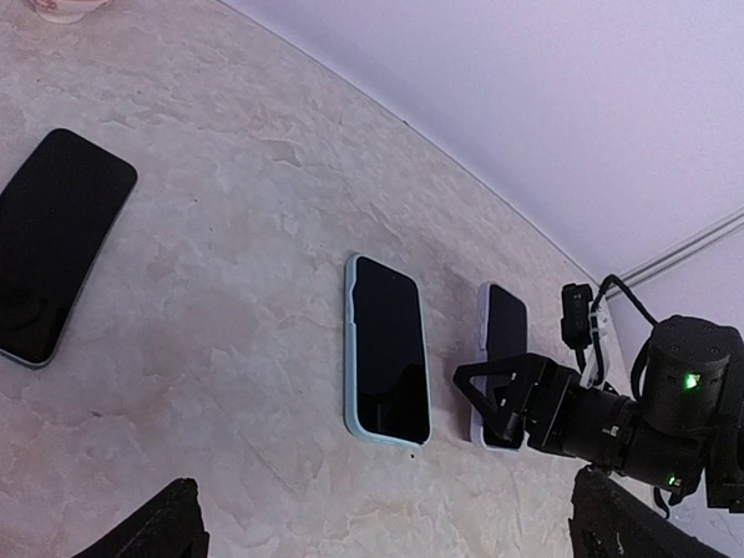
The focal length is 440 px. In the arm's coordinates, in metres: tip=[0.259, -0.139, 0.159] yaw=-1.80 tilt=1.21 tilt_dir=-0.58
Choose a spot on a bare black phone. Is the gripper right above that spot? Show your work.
Bare black phone: at (50, 243)
Spot straight below the gripper: (182, 520)
Gap right in the picture ≈ -0.110 m
Gap up in the picture ≈ 0.119 m
Picture right, in the arm's axes = (cos(yaw), sin(yaw)) = (cos(-1.80), sin(-1.80)) = (-0.227, -0.974)
Picture up, in the arm's axes = (-sin(yaw), cos(yaw)) = (0.974, -0.227)
Move = gap right · picture right + gap up · picture up = -0.110 · (-0.227, -0.974) + 0.119 · (0.974, -0.227) = (0.141, 0.080) m
Goal = tip + move = (0.259, -0.139) + (0.141, 0.080) = (0.400, -0.059) m
Distance to move = √(0.141² + 0.080²) = 0.162 m
Lined up (within 0.02 m)? 0.162 ≥ 0.02, so no
